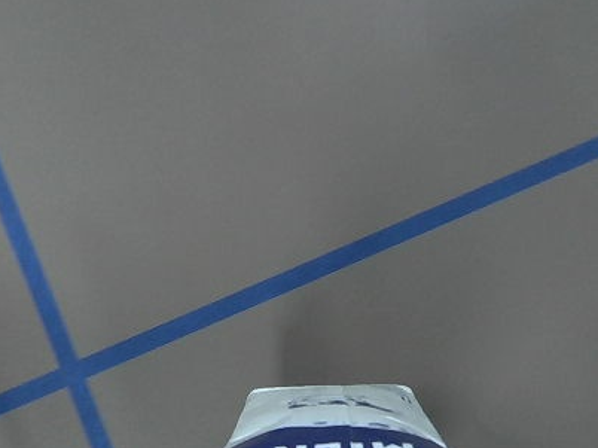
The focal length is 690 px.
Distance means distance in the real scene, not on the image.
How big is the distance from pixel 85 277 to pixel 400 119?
177 mm

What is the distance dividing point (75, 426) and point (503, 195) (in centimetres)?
24.2

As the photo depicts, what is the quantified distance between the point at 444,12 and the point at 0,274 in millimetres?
259

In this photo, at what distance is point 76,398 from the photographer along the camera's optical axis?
1.118 feet

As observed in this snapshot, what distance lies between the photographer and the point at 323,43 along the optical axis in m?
0.36

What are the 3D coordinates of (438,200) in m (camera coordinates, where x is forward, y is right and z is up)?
(0.348, 0.070, 0.012)

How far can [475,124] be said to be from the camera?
1.152ft

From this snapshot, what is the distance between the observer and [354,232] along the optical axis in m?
0.35

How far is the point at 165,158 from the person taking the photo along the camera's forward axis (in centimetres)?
35.1

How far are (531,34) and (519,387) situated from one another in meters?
0.18

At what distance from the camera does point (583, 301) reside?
34.3 cm

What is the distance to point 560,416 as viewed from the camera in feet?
1.11

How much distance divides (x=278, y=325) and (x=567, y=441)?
154mm

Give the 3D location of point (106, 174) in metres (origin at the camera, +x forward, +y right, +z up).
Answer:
(0.351, -0.097, 0.025)

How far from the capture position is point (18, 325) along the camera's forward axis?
34.4 cm

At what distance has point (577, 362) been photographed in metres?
0.34

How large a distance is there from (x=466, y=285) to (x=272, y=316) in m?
0.10

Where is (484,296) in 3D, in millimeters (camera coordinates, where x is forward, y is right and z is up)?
(343, 92, -36)
